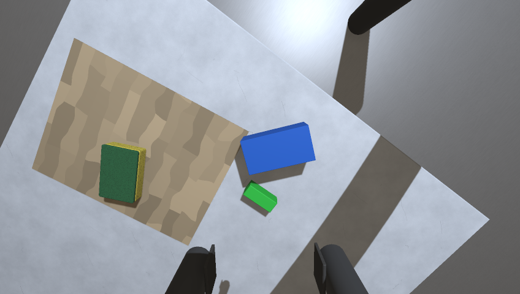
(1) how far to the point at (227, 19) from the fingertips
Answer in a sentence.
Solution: I'd put it at 371 millimetres.
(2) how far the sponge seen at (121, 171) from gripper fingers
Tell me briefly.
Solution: 381 millimetres.
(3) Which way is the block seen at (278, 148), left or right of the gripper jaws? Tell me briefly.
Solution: My answer: right.
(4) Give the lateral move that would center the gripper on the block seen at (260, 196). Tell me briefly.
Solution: 2 millimetres to the left, more or less.
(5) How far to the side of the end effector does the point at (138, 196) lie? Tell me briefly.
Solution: 225 millimetres to the left, roughly.
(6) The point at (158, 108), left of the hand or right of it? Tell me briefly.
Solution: Looks like left.
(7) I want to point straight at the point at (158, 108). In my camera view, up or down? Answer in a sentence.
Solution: Go up to aim at the point at (158, 108).
